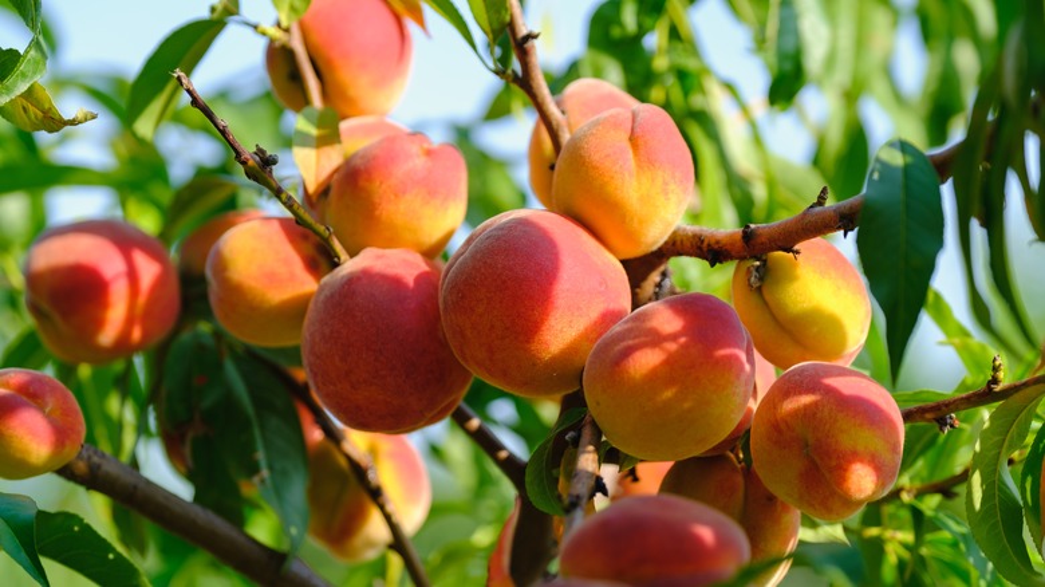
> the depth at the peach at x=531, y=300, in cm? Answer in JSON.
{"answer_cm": 66}
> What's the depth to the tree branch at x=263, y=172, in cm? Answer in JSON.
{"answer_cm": 68}
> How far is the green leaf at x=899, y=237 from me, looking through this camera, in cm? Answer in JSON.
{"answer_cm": 60}
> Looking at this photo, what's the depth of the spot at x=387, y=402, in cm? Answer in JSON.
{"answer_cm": 71}
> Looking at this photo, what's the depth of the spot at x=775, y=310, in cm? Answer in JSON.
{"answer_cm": 69}
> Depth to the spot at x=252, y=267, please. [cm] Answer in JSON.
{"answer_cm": 78}
